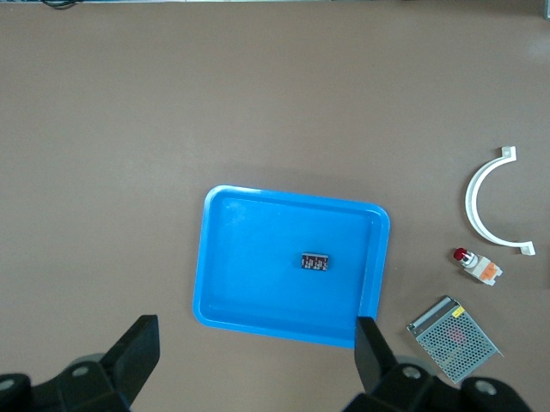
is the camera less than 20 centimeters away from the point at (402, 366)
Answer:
yes
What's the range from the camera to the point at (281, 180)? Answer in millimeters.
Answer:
622 millimeters
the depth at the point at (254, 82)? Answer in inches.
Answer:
24.3 inches
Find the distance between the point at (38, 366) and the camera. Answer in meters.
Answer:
0.663 meters
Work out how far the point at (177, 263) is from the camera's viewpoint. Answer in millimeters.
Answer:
639 millimeters
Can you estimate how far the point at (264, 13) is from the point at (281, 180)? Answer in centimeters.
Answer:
31.1 centimeters
